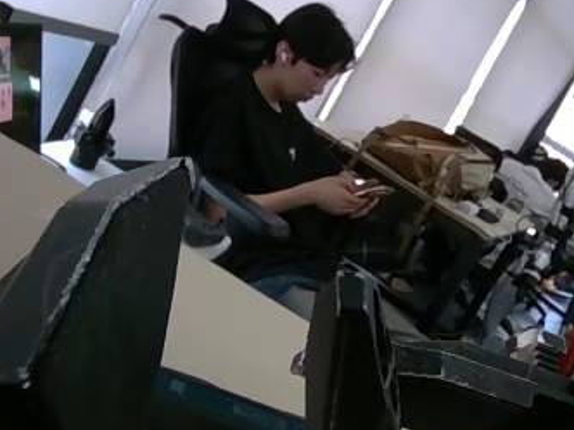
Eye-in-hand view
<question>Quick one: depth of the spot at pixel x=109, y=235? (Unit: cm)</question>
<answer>About 7.7 centimeters from the camera.</answer>
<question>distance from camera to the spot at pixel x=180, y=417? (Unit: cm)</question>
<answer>Approximately 46.1 centimeters.</answer>
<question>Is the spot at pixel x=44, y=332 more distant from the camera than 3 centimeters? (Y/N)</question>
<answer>Y</answer>
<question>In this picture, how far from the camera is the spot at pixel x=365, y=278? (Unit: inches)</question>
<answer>About 6.6 inches from the camera.</answer>
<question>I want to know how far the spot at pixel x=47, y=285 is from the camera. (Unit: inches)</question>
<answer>Around 2.8 inches.</answer>
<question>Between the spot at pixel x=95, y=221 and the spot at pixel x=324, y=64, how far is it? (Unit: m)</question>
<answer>Straight line: 1.640 meters.</answer>
